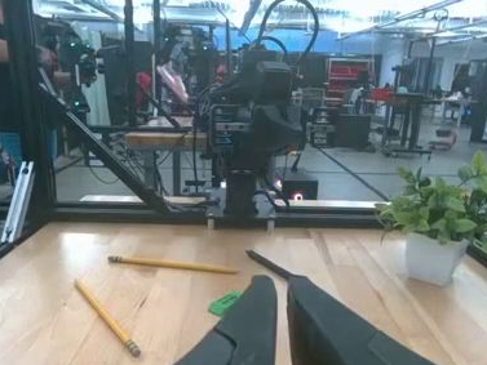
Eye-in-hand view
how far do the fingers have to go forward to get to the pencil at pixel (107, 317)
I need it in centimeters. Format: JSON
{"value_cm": 29.0}

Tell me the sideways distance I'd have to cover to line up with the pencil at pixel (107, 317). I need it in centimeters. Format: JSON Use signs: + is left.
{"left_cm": 15.6}

